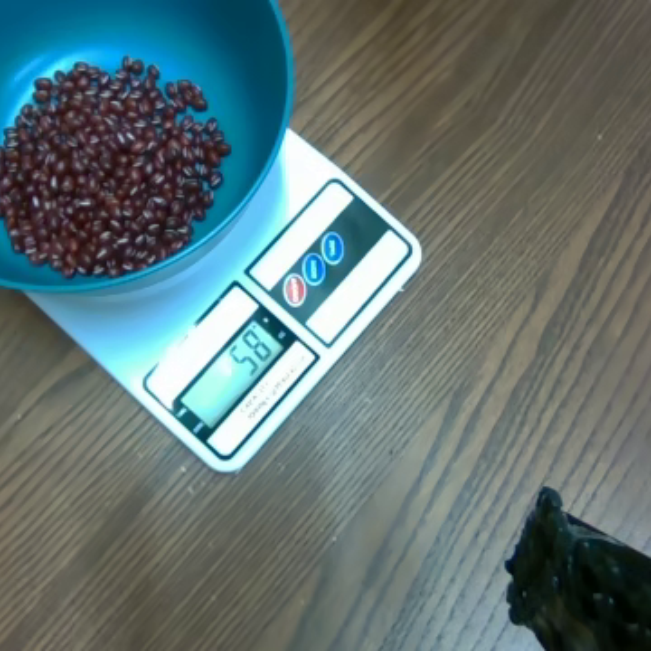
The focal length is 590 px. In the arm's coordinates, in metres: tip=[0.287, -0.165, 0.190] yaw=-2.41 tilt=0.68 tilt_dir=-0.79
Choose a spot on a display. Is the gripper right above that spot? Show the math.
Display: pixel (252, 351)
Spot straight below the gripper: (258, 485)
Offset right in the image: about -0.003 m
Offset up in the image: about 0.064 m
Image right, in the arm's axes = (cos(yaw), sin(yaw)) = (cos(-2.41), sin(-2.41)) = (-0.744, -0.668)
Image up, in the arm's axes = (-sin(yaw), cos(yaw)) = (0.668, -0.744)
Move = offset right * image right + offset up * image up = -0.003 * (-0.744, -0.668) + 0.064 * (0.668, -0.744) = (0.045, -0.046) m
Target = tip + move = (0.287, -0.165) + (0.045, -0.046) = (0.332, -0.211) m
Length of the move = sqrt(0.045^2 + (-0.046)^2) = 0.064 m
Lined up (within 0.02 m)? 0.064 >= 0.02, so no
